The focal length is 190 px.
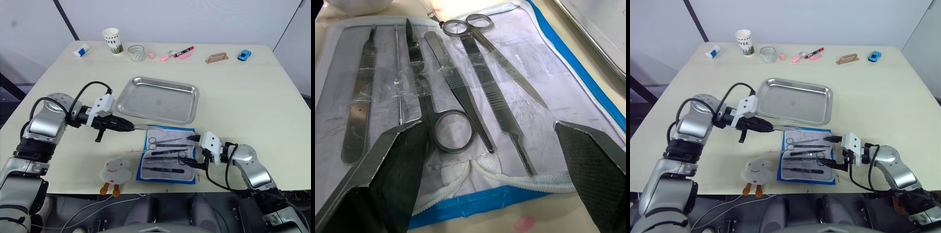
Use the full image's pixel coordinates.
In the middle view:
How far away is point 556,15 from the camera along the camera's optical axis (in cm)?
18.8

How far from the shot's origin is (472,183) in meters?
0.095

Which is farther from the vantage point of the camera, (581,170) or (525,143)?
(525,143)

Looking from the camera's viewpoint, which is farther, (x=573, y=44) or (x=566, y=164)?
(x=573, y=44)

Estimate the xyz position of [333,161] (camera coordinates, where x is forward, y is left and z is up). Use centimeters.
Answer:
(9.9, 7.2, -2.5)

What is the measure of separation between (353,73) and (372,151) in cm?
9.8

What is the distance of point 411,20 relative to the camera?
17.0 cm

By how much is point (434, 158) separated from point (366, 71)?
85 mm

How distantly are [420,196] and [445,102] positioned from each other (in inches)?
2.23

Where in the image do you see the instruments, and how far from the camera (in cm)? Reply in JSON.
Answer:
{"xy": [460, 93], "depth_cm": 12.2}

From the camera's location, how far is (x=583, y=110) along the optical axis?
0.116m

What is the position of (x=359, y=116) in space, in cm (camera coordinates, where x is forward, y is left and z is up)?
(11.3, 6.6, -0.1)

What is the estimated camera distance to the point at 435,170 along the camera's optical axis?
0.320 ft

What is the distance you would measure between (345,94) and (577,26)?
7.57 inches

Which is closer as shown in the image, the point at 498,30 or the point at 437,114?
the point at 437,114

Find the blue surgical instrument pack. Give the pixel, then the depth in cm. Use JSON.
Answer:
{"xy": [567, 63], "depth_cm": 14.1}

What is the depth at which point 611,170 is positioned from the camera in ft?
0.197

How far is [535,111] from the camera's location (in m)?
0.115

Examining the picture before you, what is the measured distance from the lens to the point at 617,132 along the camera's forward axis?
0.346 feet
